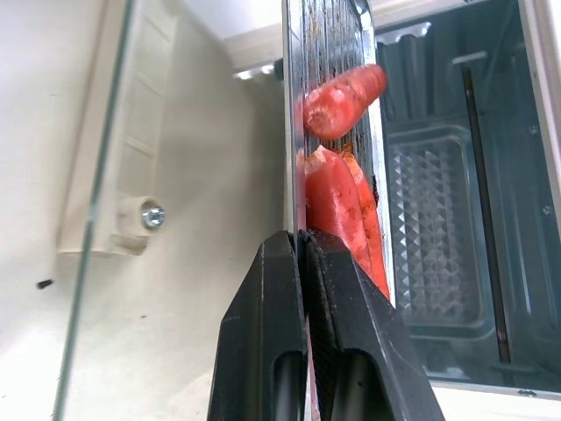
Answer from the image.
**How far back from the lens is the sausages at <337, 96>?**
12.7cm.

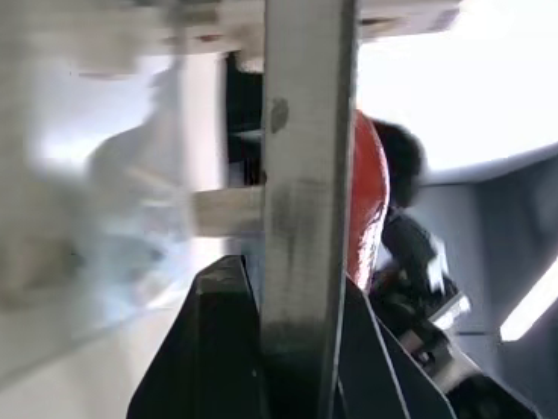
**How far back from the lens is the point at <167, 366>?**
6.8cm.

